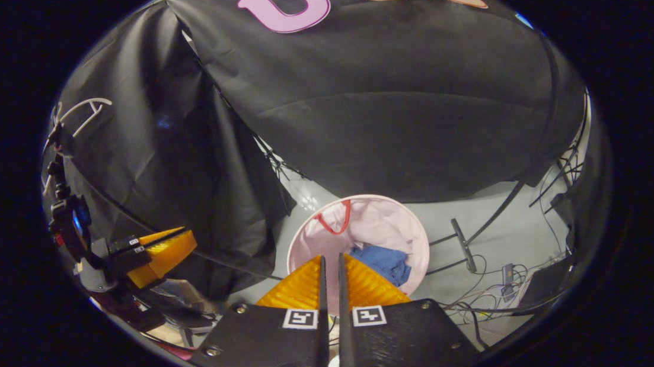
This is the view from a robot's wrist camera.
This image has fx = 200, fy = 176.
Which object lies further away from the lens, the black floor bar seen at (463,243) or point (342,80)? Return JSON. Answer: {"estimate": "black floor bar seen at (463,243)"}
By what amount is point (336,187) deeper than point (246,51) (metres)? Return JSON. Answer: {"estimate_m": 0.485}
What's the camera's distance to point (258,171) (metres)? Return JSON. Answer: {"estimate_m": 0.745}
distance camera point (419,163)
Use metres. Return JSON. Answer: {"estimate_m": 0.660}
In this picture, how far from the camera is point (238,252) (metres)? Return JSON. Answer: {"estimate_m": 0.712}
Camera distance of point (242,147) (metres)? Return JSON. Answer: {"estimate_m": 0.677}
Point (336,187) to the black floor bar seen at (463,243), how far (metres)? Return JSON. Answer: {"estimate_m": 0.785}
